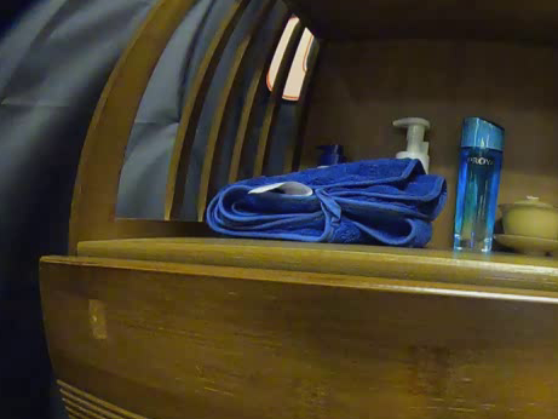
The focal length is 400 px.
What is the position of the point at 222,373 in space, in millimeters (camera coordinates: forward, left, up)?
(171, 32, -81)

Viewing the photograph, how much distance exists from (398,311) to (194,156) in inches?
12.46

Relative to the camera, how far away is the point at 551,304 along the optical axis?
11.2 centimetres

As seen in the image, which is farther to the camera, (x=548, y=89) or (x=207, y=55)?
(x=548, y=89)

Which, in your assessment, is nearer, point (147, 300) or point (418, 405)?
point (418, 405)

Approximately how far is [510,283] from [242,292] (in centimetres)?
11.1

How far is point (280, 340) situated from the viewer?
0.520 feet

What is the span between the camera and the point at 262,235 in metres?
0.327

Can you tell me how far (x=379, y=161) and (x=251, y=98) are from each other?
0.207 m

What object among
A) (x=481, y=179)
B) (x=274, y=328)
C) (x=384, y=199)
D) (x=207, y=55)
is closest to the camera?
(x=274, y=328)

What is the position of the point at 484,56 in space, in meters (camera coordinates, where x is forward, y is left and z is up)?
(0.518, -0.271, 0.289)

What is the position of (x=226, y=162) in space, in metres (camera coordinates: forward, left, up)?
(0.453, 0.063, 0.062)

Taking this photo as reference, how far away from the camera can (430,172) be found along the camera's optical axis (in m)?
0.519

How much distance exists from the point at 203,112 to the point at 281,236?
0.623 ft

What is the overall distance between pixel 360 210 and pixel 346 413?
0.584 feet

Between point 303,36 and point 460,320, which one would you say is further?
point 303,36

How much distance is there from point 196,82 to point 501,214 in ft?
1.282

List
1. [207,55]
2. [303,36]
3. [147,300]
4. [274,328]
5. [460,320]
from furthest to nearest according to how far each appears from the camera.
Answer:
[303,36]
[207,55]
[147,300]
[274,328]
[460,320]

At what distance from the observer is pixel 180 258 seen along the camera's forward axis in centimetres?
19.3

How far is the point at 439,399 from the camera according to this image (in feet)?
0.408

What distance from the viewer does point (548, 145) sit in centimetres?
45.3

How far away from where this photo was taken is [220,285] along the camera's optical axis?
176mm

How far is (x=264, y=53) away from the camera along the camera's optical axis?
0.480 m
